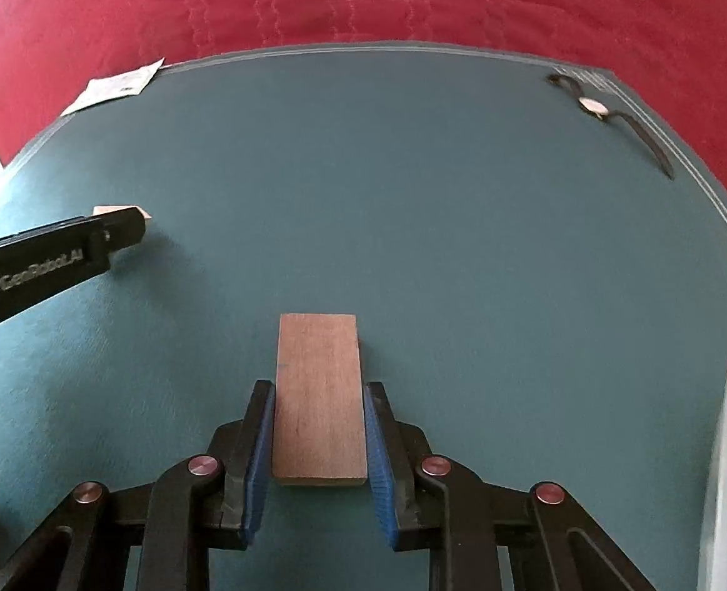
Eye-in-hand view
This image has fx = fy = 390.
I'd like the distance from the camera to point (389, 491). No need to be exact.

Around 7 centimeters.

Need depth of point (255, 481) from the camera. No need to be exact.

7 centimeters or so.

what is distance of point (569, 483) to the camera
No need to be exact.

Roughly 11 centimeters from the viewpoint.

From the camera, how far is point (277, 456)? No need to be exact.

It's 10 centimeters away.

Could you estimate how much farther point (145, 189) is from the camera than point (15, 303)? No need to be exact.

Point (145, 189) is farther by 16 centimeters.

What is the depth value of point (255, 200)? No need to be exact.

That's 21 centimeters.

